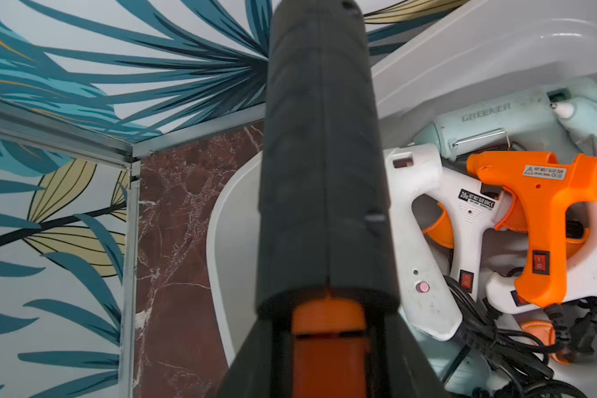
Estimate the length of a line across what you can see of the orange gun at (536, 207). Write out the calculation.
Physical size ~ 10.8 cm
Endpoints: (530, 302), (540, 152)
Size in the image = sqrt((540 - 530)**2 + (302 - 152)**2) = 150 px
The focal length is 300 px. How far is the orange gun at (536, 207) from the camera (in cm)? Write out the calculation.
Depth = focal length * physical size / size in the image = 300 * 10.8 / 150 = 21.6 cm
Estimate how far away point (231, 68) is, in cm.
35.6
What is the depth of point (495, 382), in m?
0.22
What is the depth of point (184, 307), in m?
0.37
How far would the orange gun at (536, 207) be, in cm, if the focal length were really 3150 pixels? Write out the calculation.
Depth = focal length * physical size / size in the image = 3150 * 10.8 / 150 = 226.8 cm
